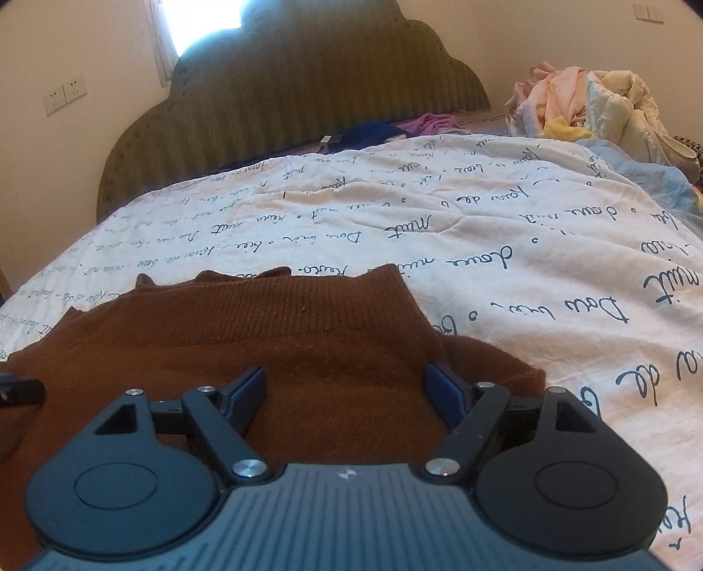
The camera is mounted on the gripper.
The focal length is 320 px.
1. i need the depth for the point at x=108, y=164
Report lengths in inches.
Around 33.2 in
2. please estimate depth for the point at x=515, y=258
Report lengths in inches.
Around 8.0 in
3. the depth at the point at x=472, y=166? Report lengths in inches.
Around 15.4 in
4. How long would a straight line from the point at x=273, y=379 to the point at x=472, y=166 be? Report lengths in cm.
Around 37.5 cm
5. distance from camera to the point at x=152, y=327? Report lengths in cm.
Around 21.4 cm
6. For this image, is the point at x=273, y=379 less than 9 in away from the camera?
Yes
